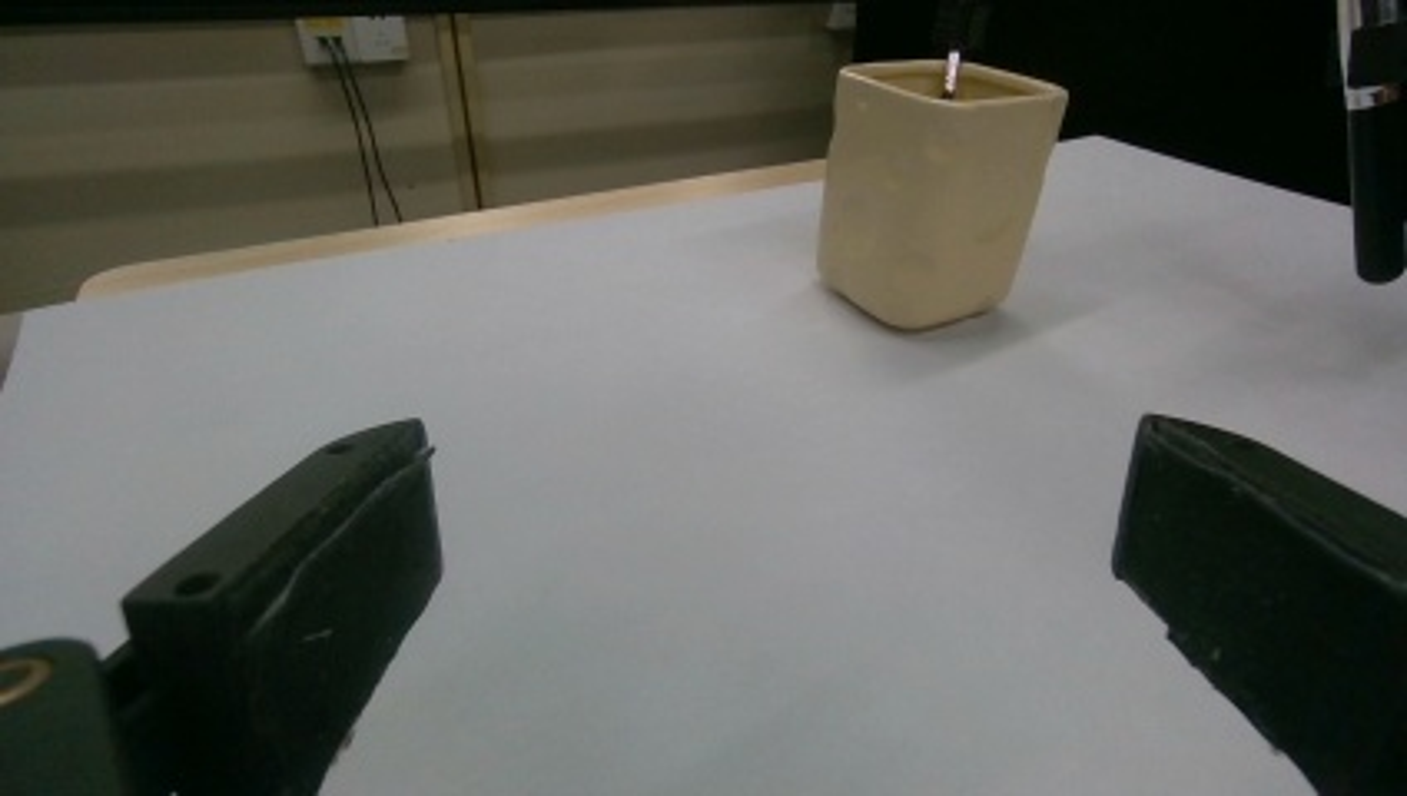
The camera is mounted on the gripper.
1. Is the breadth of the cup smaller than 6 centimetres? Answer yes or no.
no
